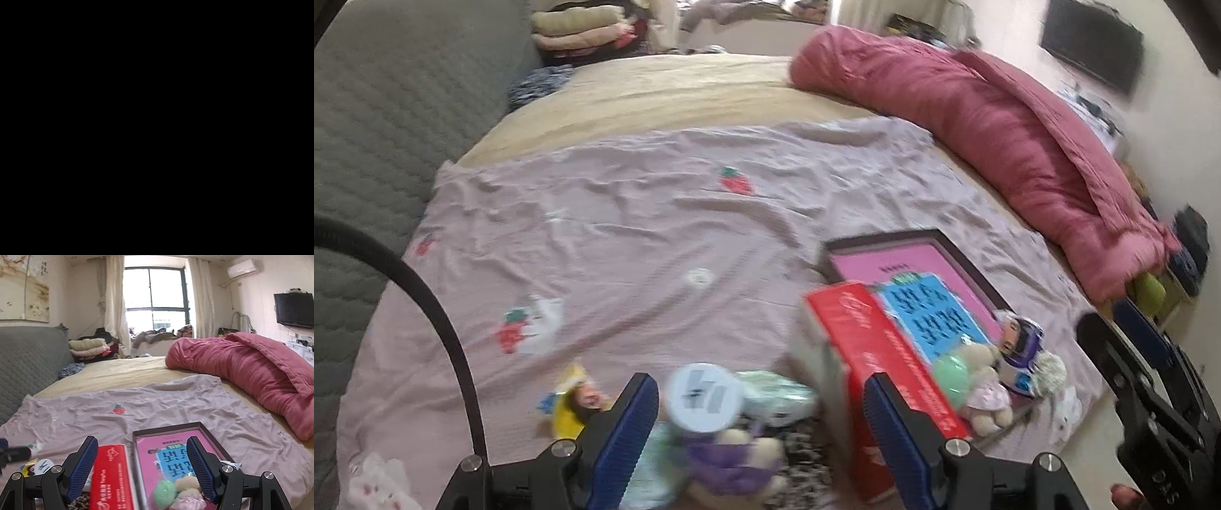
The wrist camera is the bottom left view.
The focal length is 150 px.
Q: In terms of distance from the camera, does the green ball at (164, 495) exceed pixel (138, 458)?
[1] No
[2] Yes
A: [1]
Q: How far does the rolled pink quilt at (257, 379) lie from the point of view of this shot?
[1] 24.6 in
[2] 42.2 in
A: [1]
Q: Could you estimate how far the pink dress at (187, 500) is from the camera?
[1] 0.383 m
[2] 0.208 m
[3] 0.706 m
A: [2]
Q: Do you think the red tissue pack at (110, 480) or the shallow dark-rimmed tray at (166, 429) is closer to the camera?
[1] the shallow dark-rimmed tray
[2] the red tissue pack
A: [2]
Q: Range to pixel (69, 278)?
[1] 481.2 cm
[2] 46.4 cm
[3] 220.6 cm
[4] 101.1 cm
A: [3]
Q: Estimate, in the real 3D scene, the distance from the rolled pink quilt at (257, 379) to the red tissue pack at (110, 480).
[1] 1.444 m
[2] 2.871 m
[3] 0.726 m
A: [3]
